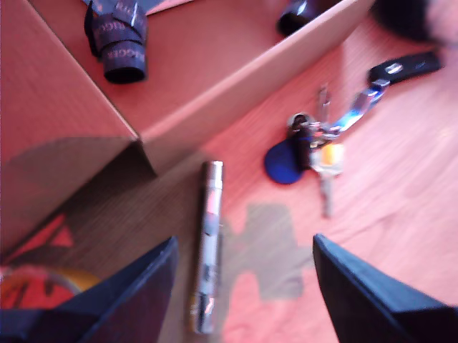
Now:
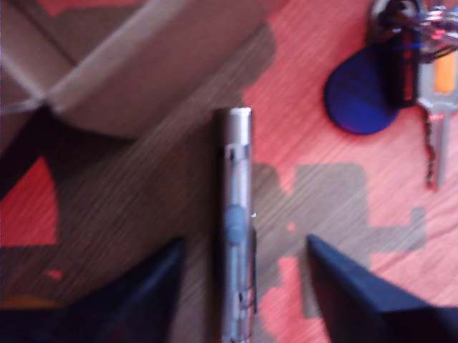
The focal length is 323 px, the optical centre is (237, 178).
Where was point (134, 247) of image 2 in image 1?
[146, 242]
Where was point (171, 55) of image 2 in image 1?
[188, 130]
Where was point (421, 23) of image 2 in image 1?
[309, 128]
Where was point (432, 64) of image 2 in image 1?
[321, 150]
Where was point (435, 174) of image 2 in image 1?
[328, 209]
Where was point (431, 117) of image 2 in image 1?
[322, 177]
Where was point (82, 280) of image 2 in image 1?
[111, 261]
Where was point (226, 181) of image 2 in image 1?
[207, 200]
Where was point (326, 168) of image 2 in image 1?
[265, 201]
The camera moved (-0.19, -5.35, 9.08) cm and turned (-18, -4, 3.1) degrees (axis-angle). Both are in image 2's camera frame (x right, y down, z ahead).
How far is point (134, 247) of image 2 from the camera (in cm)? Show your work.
Same point in image 1: (146, 242)
Lens distortion: small
Without the rotation = (146, 242) rotated by (18, 4, -3.1) degrees = (172, 143)
Parallax in y = 143 - 247 = -104 px
Pixels from centre = 143 - 178 = -35 px
Depth = (focal length × move down - pixels from centre × move ahead) / parallax = (323 × (-5.35) - (-35) × 9.08) / (-104) = (-1728.05 - (-317.8)) / (-104) = -1410.25 / (-104) = 13.6 cm
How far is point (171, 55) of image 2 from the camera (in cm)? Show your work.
Same point in image 1: (188, 130)
Lens distortion: small
Without the rotation = (188, 130) rotated by (18, 4, -3.1) degrees = (202, 21)
Parallax in y = 21 - 55 = -34 px
Pixels from centre = 21 - 178 = -157 px
Depth = (focal length × move down - pixels from centre × move ahead) / parallax = (323 × (-5.35) - (-157) × 9.08) / (-34) = (-1728.05 - (-1425.56)) / (-34) = -302.49 / (-34) = 8.9 cm
